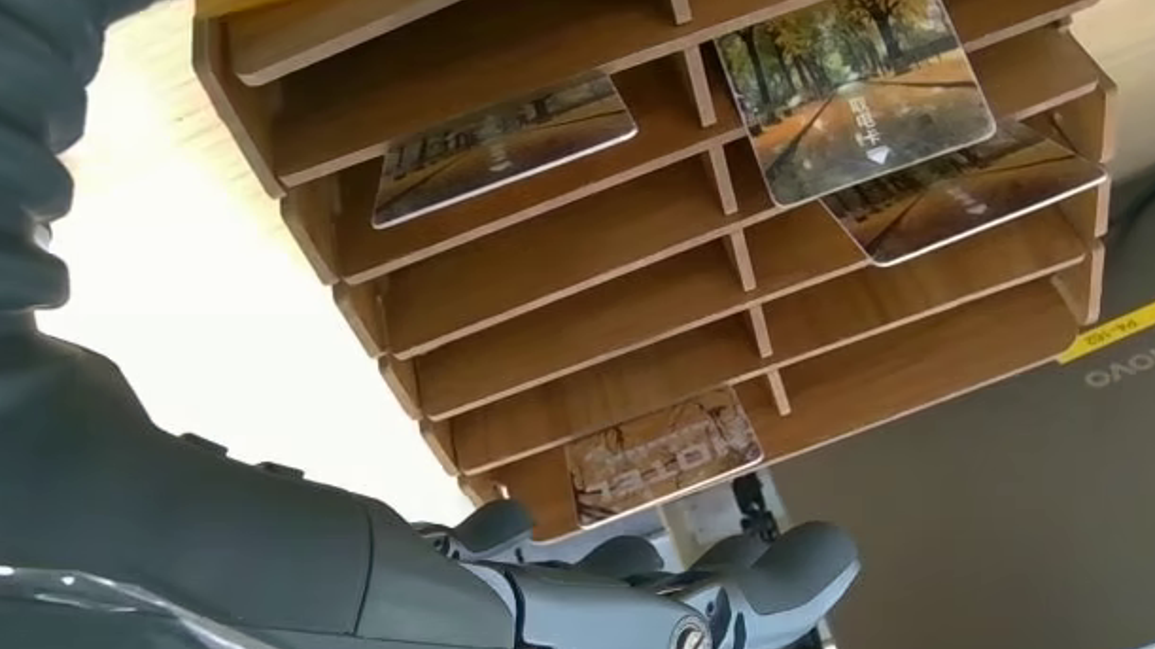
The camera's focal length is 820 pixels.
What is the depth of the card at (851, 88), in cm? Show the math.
Real size ≈ 5.5 cm
Endpoints: (747, 126), (962, 50)
Apparent size = √((962 − 747)² + (126 − 50)²) = 228 px
Distance from the camera = focal length × real size ÷ apparent size = 820 × 5.5 ÷ 228 = 19.8 cm
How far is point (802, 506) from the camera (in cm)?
38.3
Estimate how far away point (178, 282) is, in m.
0.329
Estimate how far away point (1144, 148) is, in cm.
44.7
